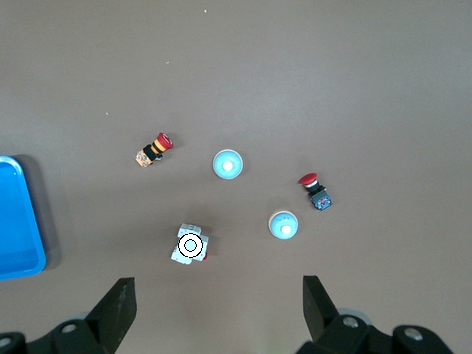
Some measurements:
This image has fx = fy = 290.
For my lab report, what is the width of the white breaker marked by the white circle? about 6.4 centimeters
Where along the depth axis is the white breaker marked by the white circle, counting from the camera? about 60.9 centimeters
